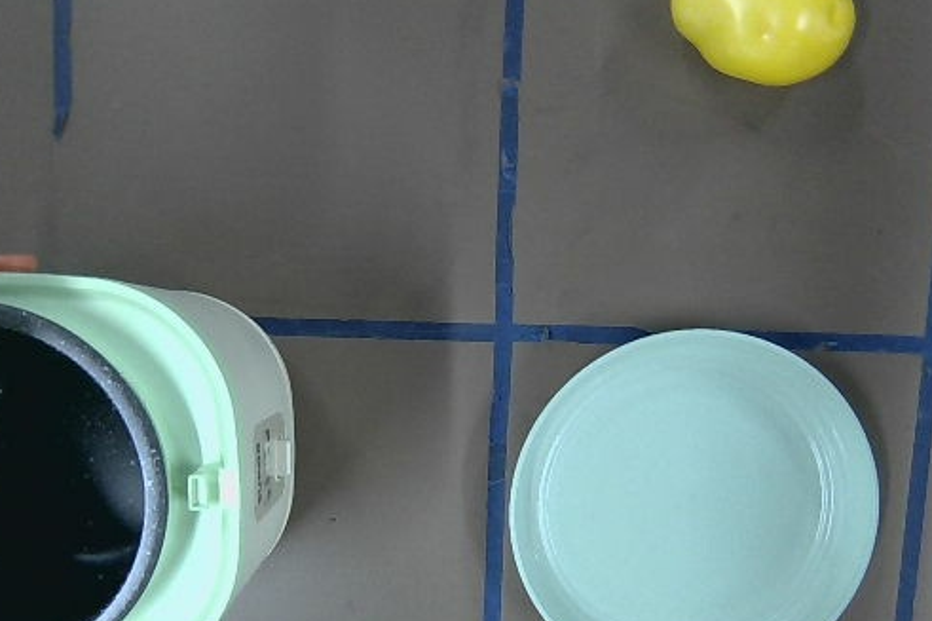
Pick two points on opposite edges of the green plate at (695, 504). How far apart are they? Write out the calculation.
Real size ≈ 20.2 cm
Edges: (509, 509), (877, 509)
Size in pixels = 877 − 509 = 368 px
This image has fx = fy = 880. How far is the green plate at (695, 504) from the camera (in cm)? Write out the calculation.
Distance from the camera = focal length × real size ÷ size in pixels = 880 × 20.2 ÷ 368 = 48.3 cm
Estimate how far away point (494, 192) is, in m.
0.481
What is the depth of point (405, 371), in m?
0.495
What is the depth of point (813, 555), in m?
0.494
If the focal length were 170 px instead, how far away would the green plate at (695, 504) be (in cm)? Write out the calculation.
Distance from the camera = focal length × real size ÷ size in pixels = 170 × 20.2 ÷ 368 = 9.3 cm
